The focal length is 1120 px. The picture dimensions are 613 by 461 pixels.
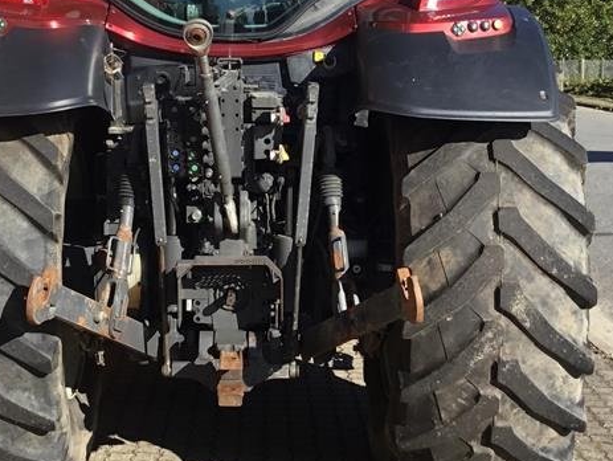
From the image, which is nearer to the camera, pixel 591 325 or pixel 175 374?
pixel 175 374

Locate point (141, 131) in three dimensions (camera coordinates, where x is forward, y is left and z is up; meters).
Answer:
(3.65, 0.54, 0.32)

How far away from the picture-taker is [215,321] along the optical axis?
11.4 feet

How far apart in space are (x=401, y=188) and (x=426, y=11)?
559 mm

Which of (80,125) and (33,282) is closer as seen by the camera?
(33,282)

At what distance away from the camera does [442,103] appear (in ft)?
10.5

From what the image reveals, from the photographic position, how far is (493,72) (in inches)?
129

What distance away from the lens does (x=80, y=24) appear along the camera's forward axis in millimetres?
3469

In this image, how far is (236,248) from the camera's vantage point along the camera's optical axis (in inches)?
138

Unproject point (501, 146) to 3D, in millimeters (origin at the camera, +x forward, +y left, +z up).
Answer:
(3336, -575, 250)

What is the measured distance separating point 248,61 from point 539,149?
101cm

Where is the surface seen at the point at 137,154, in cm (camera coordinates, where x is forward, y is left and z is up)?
(368, 56, 25)

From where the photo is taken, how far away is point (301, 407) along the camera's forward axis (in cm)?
476

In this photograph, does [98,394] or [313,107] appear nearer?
[313,107]

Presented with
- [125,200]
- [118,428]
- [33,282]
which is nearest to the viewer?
[33,282]

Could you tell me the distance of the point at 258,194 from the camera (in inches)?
143

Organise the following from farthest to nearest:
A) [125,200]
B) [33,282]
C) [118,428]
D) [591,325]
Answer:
1. [591,325]
2. [118,428]
3. [125,200]
4. [33,282]

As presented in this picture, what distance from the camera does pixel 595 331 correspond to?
6.31 meters

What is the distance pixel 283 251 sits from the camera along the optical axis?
11.4 feet

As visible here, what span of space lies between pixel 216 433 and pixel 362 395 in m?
0.75

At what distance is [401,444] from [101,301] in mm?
997

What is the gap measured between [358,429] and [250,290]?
1227 mm

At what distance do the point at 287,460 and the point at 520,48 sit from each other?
69.3 inches
